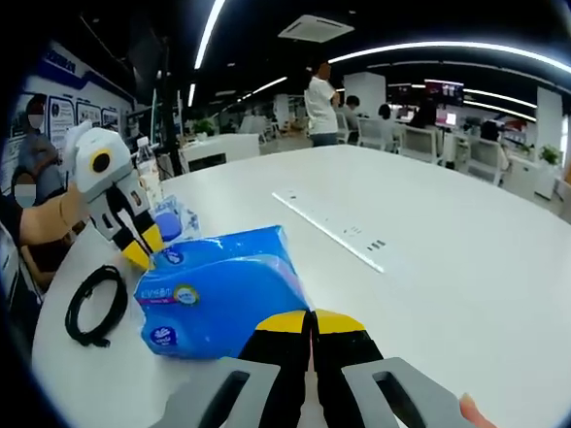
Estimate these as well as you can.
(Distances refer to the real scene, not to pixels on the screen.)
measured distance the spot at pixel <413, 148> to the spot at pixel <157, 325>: 255.0 centimetres
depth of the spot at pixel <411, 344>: 11.6 centimetres
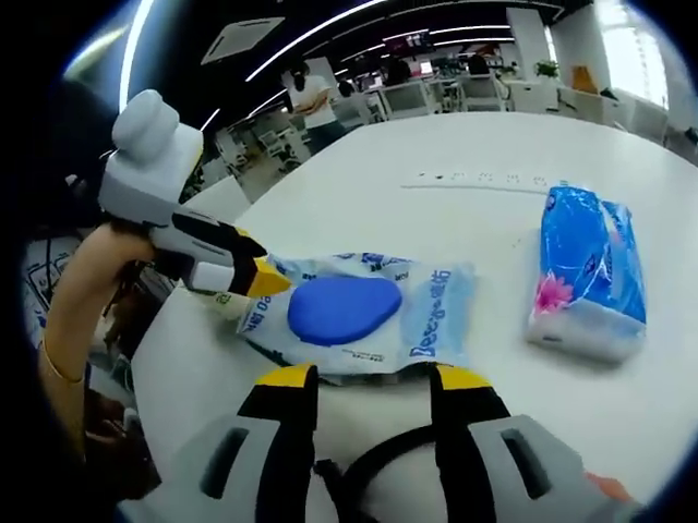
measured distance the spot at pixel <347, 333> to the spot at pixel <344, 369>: 2.8 centimetres
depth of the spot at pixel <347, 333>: 16.3 centimetres
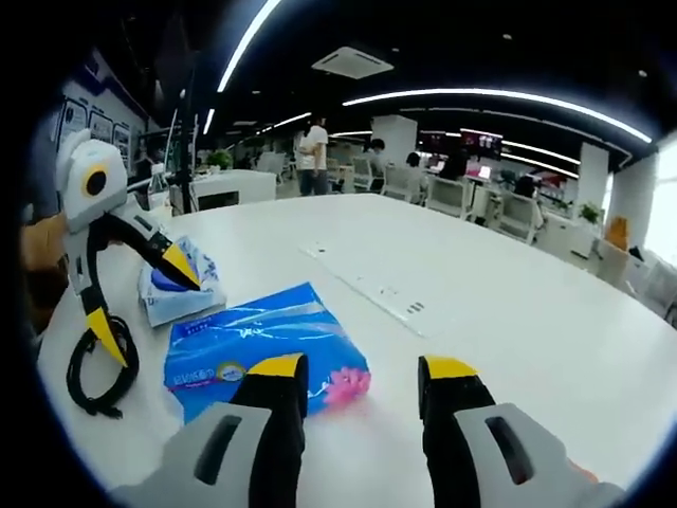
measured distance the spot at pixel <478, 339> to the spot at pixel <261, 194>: 216.7 centimetres
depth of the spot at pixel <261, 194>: 195.2 centimetres
